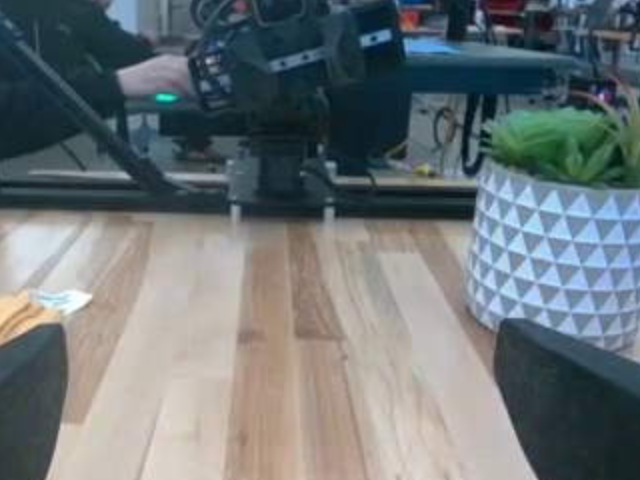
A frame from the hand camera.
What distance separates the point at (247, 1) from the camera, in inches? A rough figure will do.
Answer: 23 inches.
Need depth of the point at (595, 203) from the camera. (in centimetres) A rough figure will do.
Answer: 46 centimetres.
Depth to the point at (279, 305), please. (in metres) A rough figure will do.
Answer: 0.54 metres.
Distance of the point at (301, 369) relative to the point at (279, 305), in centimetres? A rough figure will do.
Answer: 10 centimetres.
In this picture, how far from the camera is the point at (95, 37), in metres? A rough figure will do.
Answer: 3.57 metres.
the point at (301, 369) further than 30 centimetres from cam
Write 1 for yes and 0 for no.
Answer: 1
